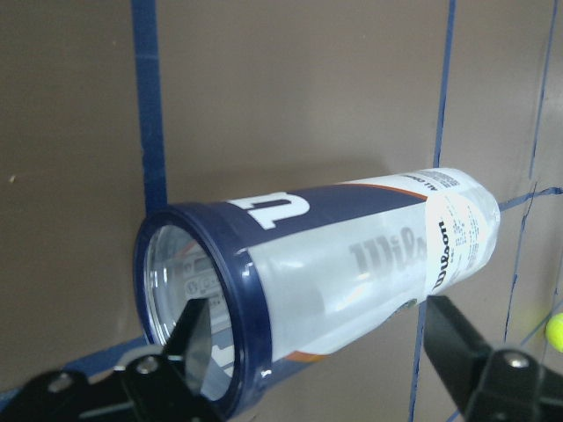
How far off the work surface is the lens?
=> 16.3 centimeters
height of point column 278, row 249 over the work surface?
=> 6.7 centimeters
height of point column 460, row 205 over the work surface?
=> 6.8 centimeters
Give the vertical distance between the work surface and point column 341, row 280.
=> 7.4 centimeters
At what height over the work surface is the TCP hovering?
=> 6.5 centimeters
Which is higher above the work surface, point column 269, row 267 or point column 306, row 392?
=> point column 269, row 267
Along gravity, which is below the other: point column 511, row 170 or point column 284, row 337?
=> point column 511, row 170
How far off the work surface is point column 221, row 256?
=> 6.3 centimeters
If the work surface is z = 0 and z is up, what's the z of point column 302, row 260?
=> 7.0 centimeters
